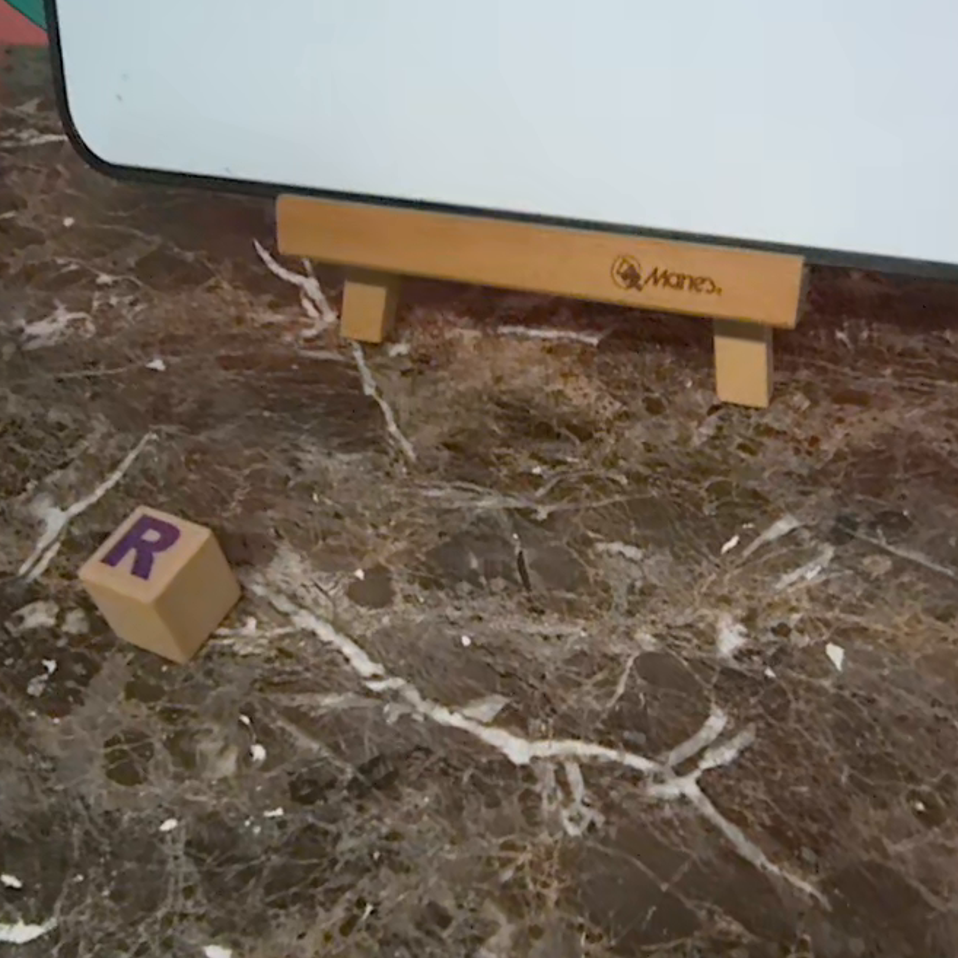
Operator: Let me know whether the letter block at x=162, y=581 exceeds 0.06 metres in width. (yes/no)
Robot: No.
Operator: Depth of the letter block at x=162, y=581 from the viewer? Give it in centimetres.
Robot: ~29.1 centimetres.
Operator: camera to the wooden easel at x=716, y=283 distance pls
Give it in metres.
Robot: ~0.326 metres.
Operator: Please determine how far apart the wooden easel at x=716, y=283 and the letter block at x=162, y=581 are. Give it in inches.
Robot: ~7.7 inches.
